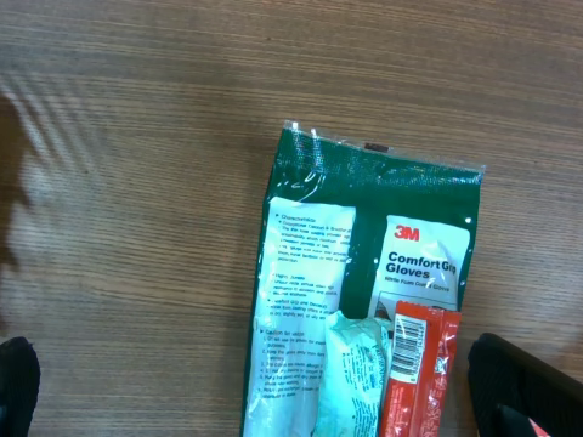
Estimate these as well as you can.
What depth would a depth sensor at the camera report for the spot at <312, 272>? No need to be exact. about 23cm
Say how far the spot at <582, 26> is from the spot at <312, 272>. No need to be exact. about 27cm
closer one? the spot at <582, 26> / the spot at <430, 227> the spot at <430, 227>
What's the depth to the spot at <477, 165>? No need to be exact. about 28cm
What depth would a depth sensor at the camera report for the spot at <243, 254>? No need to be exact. about 24cm
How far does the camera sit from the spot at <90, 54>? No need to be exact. about 23cm
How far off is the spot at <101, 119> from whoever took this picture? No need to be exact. about 23cm
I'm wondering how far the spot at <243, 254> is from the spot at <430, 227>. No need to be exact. about 12cm
